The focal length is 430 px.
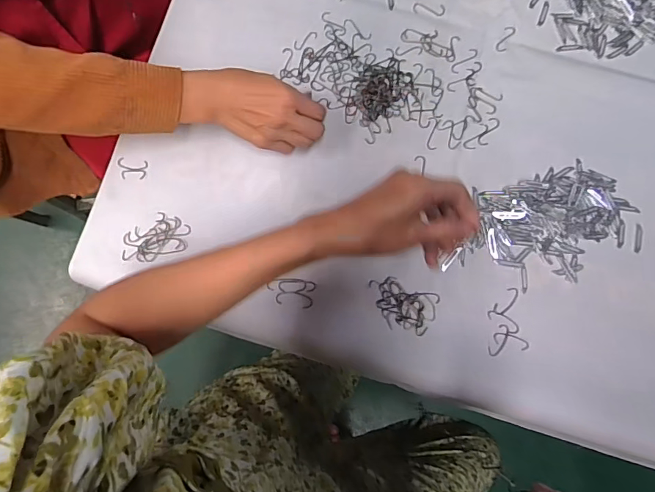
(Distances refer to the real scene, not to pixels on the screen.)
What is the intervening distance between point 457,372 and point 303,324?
0.570 feet

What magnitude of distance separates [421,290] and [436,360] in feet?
0.25

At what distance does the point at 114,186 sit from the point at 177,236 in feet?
0.31

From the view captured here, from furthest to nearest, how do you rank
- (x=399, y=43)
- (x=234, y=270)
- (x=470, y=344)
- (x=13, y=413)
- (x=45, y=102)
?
(x=399, y=43) > (x=470, y=344) > (x=45, y=102) > (x=234, y=270) > (x=13, y=413)

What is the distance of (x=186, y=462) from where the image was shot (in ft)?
0.89

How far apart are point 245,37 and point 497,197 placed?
1.169 feet

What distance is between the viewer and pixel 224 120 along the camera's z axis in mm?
447

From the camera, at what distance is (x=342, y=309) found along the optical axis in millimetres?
480

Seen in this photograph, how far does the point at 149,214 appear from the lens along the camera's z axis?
489 mm

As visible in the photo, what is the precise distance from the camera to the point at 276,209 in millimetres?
489

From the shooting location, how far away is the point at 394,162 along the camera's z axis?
50.5 centimetres

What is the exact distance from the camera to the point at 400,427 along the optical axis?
809 millimetres

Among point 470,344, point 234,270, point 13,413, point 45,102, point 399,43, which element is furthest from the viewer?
point 399,43

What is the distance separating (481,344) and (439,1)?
41.2 cm

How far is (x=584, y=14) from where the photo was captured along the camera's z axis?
53.2 cm

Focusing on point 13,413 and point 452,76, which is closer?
point 13,413

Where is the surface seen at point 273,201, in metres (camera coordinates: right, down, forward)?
(-0.062, -0.050, 0.491)

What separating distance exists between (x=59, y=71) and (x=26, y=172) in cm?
31.4

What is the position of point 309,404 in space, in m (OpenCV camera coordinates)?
(-0.025, 0.219, 0.596)

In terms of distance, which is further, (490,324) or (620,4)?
(620,4)

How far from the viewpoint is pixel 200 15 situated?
0.53 m

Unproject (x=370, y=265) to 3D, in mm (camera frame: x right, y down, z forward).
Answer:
(47, 22, 483)
